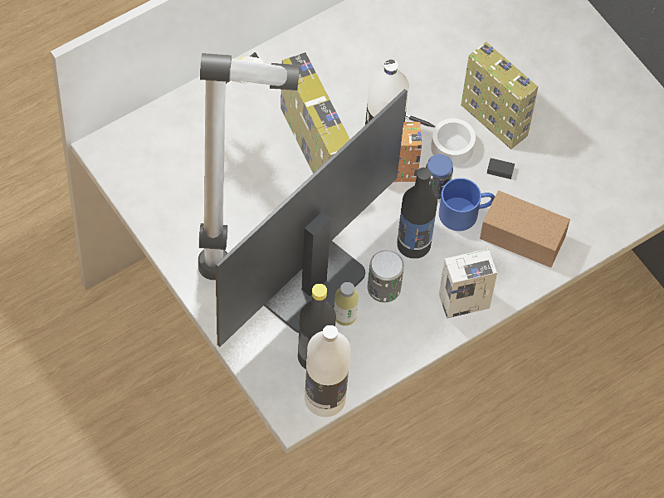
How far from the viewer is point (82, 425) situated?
17.677 feet

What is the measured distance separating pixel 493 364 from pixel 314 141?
3.145 ft

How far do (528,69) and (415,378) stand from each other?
0.86m

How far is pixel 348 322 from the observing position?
15.615 feet

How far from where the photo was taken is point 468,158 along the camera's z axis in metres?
4.98

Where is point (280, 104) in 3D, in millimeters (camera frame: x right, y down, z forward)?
(-117, -329, 5022)

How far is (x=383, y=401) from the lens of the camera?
17.876 feet

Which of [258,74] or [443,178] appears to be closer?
[258,74]

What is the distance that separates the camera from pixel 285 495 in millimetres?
5316

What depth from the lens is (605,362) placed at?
5.52m

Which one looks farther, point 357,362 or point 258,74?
point 357,362

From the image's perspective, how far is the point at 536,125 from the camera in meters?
5.04

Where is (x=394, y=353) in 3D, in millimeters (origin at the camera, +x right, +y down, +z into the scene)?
(135, 226, 4742)

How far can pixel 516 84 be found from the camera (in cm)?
484.9

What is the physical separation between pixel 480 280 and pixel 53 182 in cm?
149.6

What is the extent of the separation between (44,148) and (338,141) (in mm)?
1263
